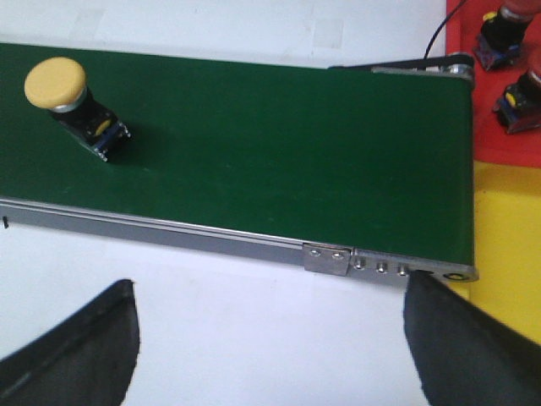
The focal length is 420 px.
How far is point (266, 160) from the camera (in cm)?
31.3
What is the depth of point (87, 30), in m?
0.485
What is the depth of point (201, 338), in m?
0.334
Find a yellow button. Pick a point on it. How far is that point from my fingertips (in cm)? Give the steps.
Where the fingertips would meet: pixel (278, 307), depth ≈ 11.7 cm
Yellow button: pixel (55, 82), depth ≈ 25.7 cm
Ahead = object depth - fingertip depth = 25.7 - 11.7 = 14.0 cm
Right of the fingertips ≈ -13.3 cm
Down from the fingertips ≈ -10.0 cm
Distance = √(ahead² + right² + down²) = √(14.0² + (-13.3)² + (-10.0)²) = 21.7 cm
